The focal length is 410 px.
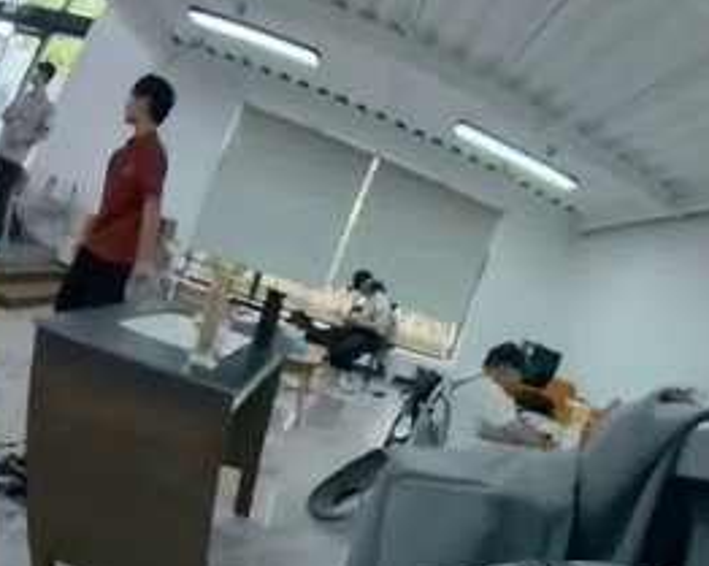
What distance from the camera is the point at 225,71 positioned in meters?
4.813

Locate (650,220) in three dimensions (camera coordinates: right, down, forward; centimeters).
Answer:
(290.6, -77.4, 344.0)

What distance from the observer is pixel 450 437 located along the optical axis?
164.3 cm

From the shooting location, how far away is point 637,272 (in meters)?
3.381

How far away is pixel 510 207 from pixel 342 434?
326.6 cm

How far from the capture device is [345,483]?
71.10 inches

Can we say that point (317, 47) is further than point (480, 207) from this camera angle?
No

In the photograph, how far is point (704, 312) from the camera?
2355mm

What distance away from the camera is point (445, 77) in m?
3.084

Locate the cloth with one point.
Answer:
(499, 502)

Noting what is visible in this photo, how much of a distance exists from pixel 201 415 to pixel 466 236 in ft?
13.916

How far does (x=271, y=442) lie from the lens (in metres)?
2.371

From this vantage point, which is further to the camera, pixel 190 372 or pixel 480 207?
pixel 480 207

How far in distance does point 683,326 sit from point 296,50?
3862 mm

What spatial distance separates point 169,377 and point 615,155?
11.892ft

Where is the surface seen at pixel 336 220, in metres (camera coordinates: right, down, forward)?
(-0.204, -0.690, 4.842)

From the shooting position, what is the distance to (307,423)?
2839 millimetres

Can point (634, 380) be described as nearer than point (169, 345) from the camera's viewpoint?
No
